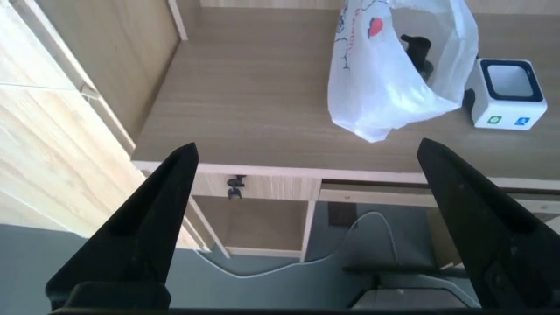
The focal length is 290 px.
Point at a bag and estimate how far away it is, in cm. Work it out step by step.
Location: (381, 95)
Edges: (330, 71), (470, 71)
Apparent span = 470 - 330 = 140 px
Physical span ≈ 20.3 cm
Depth = focal length * physical span / apparent span = 290 * 20.3 / 140 = 42.0 cm
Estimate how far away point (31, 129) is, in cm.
49.9
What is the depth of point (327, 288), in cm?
101.1
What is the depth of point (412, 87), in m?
0.36
